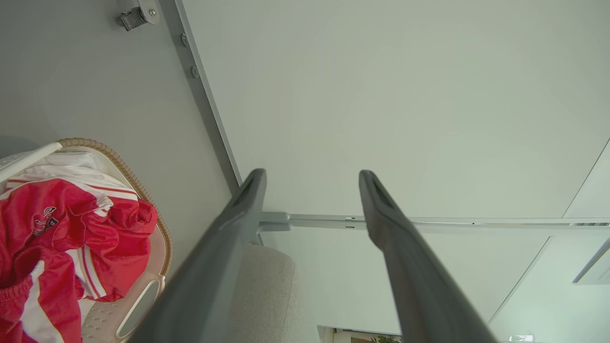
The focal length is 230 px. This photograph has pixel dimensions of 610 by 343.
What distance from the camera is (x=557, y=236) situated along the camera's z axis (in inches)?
31.46

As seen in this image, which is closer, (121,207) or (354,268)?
(121,207)

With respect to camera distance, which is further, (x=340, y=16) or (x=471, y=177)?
(x=471, y=177)

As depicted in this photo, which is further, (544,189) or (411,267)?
(544,189)

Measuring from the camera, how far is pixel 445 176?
29.12 inches

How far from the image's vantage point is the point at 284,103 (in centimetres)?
68.3

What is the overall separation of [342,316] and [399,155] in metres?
1.187

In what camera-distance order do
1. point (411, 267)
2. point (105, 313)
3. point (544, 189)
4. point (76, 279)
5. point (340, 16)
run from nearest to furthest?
1. point (411, 267)
2. point (76, 279)
3. point (105, 313)
4. point (340, 16)
5. point (544, 189)

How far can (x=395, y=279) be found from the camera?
0.069 metres

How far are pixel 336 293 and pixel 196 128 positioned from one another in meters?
1.113

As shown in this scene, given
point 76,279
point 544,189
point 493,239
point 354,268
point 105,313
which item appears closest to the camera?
point 76,279

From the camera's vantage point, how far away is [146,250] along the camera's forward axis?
0.398 metres

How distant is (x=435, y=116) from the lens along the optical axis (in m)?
0.631

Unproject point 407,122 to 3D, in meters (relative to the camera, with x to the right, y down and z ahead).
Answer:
(0.290, -0.118, 0.657)

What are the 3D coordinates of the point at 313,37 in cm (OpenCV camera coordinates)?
(2.2, -31.3, 57.0)

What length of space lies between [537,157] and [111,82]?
1099 millimetres

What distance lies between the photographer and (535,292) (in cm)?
101.7

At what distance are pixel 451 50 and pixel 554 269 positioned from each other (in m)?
1.060

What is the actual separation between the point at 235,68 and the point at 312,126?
27.2cm

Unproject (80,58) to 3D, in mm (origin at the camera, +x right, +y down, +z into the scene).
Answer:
(-424, -199, 415)

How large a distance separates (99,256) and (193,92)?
1.786 feet

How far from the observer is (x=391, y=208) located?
8.1 cm

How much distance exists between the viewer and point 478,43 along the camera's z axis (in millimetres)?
511
